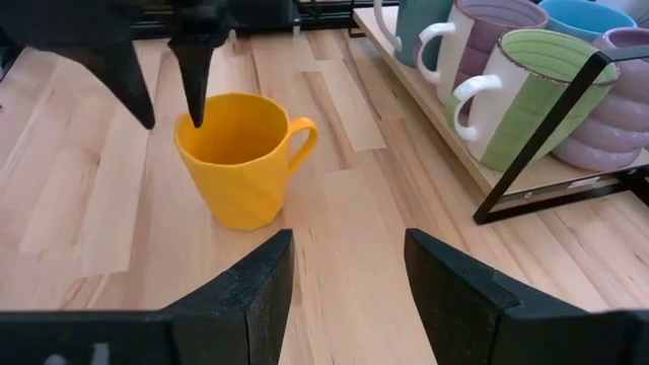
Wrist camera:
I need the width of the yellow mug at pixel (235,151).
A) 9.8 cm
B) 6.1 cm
A

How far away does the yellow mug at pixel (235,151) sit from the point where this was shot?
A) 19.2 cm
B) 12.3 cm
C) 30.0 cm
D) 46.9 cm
C

